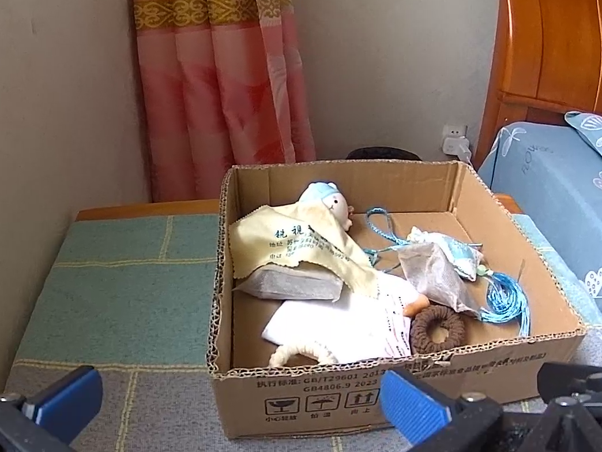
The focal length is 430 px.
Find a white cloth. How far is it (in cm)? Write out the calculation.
Location: (357, 327)
Edges: (265, 327), (403, 313)
Span in pixels = sqrt((403 - 265)^2 + (327 - 313)^2) = 139 px
True span: about 10.5 cm
Depth = focal length * true span / span in pixels = 430 * 10.5 / 139 = 32.5 cm
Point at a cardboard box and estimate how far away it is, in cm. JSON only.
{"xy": [440, 197], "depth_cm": 42.6}
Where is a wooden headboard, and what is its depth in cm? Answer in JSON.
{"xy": [559, 27], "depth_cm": 79.0}
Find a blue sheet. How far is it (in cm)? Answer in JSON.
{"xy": [575, 197], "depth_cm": 69.2}
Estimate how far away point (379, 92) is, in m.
1.130
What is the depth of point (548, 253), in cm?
39.4
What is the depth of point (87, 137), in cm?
53.4
